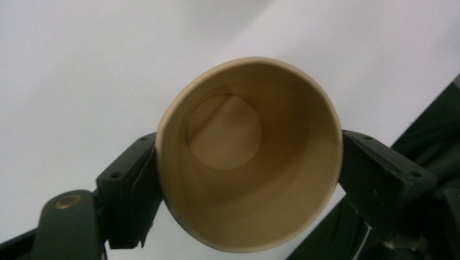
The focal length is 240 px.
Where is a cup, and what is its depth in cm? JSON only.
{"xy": [250, 157], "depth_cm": 16.3}
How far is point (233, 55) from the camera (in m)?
0.235
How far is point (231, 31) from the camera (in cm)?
23.2
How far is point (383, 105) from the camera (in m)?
0.268
